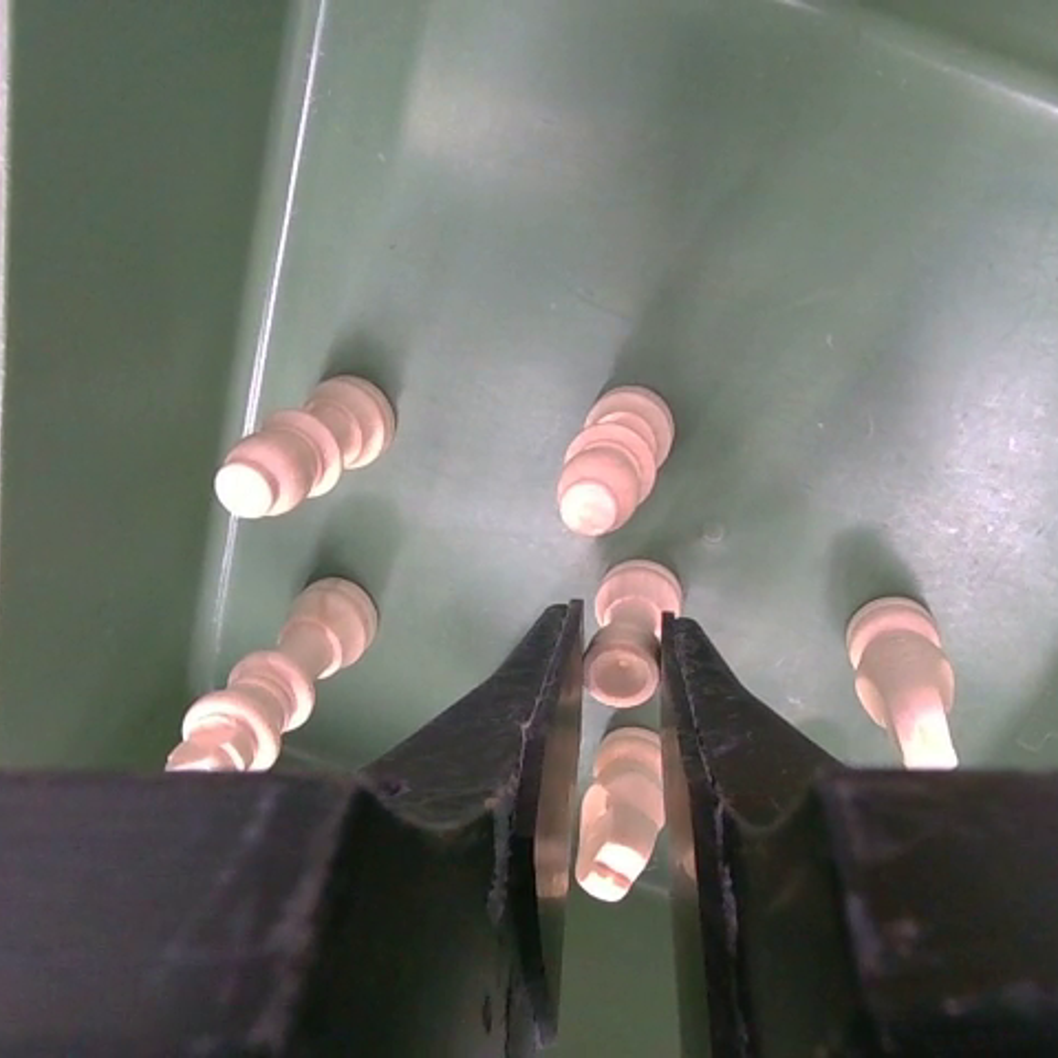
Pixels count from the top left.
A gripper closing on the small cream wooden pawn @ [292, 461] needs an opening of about 14 millimetres.
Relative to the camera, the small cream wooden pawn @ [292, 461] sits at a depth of 131 millimetres.
